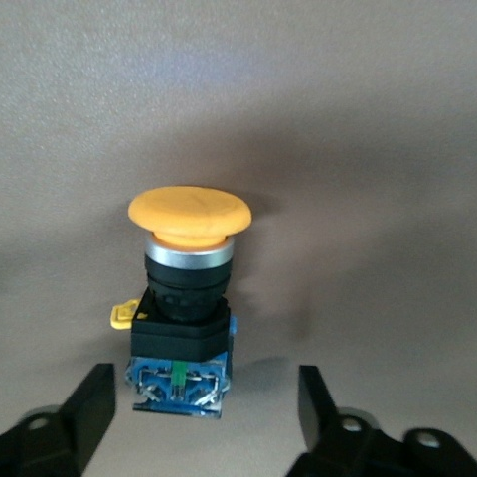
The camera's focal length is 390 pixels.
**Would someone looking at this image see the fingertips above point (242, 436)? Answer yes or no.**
yes

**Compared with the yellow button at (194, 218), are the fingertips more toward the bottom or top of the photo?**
bottom

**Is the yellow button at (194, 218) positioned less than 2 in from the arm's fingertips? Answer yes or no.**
no

